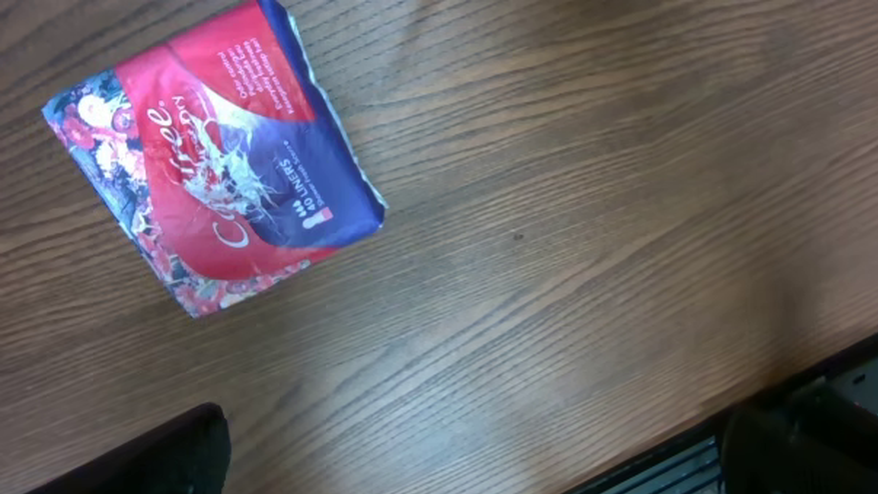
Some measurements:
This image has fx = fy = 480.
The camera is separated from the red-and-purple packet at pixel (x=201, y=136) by 22.9 centimeters.
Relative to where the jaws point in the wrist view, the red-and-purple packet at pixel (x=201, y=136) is 2.7 centimeters up.
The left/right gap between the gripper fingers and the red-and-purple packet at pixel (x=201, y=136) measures 12.9 centimeters left.
